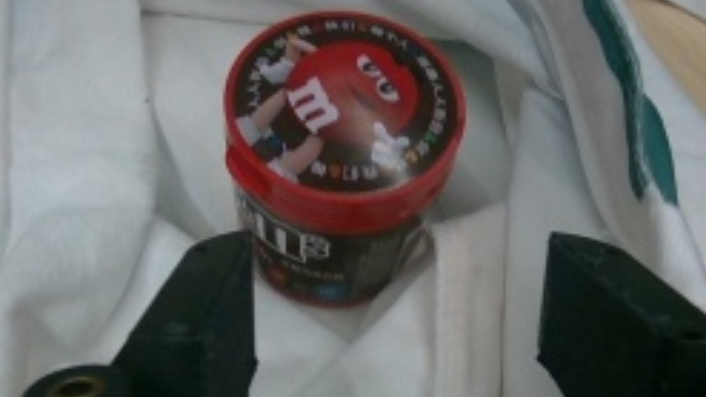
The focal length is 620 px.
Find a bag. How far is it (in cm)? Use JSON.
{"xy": [78, 7], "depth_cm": 23.7}
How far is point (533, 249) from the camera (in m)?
0.183
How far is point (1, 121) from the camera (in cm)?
20.9
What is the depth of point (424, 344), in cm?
16.3
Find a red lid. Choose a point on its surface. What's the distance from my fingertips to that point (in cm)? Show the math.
Where the fingertips would meet: pixel (393, 275), depth: about 11.2 cm
Red lid: pixel (344, 95), depth: about 16.1 cm
Ahead = object depth - fingertip depth = 16.1 - 11.2 = 4.9 cm
Right of the fingertips: about -0.9 cm
Down from the fingertips: about -4.4 cm
Total distance = sqrt(ahead^2 + right^2 + down^2) = sqrt(4.9^2 + (-0.9)^2 + (-4.4)^2) = 6.6 cm
